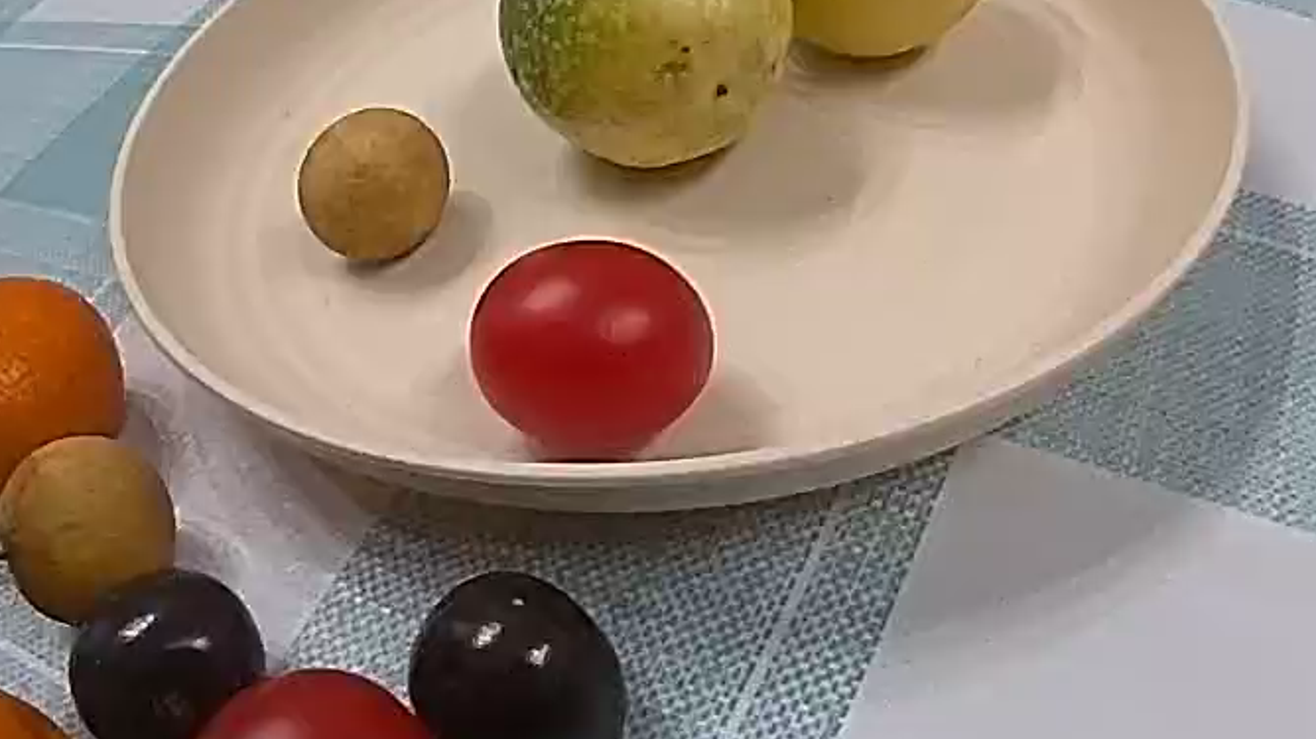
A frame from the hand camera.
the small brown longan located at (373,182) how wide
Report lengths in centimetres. Approximately 2.8 centimeters.
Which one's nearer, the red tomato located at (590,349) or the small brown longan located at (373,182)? The red tomato.
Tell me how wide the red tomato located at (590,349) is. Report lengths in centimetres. Approximately 3.2 centimeters.
